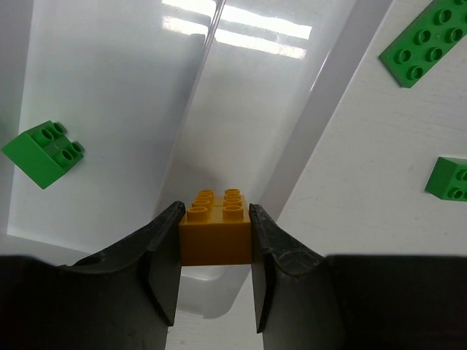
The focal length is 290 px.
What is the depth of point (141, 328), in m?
0.077
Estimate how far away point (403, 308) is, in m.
0.030
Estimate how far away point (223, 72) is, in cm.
19.0
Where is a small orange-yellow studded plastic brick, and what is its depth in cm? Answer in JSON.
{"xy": [214, 227], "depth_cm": 12.2}
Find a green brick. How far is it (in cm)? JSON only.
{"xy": [42, 152], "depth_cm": 16.5}
